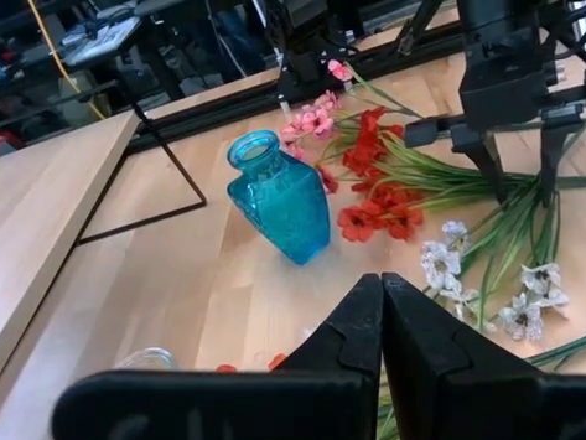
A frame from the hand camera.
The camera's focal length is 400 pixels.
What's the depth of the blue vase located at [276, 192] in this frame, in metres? The depth is 0.344 metres.
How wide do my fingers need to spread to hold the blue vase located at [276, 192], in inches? Best guess: 2.8 inches.
